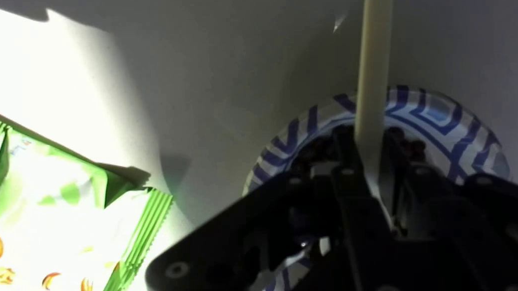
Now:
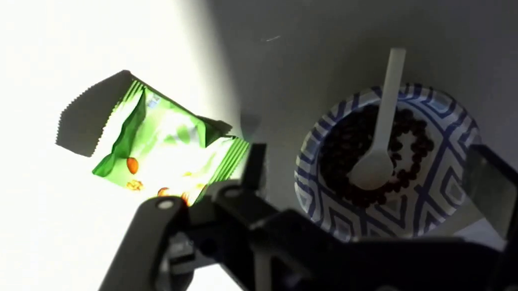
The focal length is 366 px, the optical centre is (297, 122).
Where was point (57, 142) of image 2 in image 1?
out of view
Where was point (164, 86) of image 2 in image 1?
[40, 124]
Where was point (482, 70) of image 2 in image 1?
[493, 62]
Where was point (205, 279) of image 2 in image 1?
out of view
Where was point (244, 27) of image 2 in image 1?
[145, 28]
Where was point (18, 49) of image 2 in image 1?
out of view
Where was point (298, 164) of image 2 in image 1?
hidden
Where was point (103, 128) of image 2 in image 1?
out of view
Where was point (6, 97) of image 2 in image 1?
out of view
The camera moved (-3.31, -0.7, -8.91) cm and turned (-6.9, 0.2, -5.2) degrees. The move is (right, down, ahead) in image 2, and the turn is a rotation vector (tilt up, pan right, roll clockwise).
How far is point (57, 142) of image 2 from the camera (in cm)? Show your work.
Same point in image 1: out of view, so can't triangulate
Depth ≈ 28.9 cm
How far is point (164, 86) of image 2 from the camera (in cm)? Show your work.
Same point in image 1: (40, 124)
Lens distortion: small
Without the rotation = (40, 124) rotated by (6.9, -0.2, 5.2) degrees = (38, 56)
Shift in x = 38 − 164 = -126 px
Pixels from centre = 38 − 297 = -259 px
Depth = (focal length × move right − pixels from centre × move ahead) ÷ shift = (366 × (-3.31) − (-259) × (-8.91)) ÷ (-126) = (-1211.46 − 2307.69) ÷ (-126) = -3519.15 ÷ (-126) = 27.9 cm
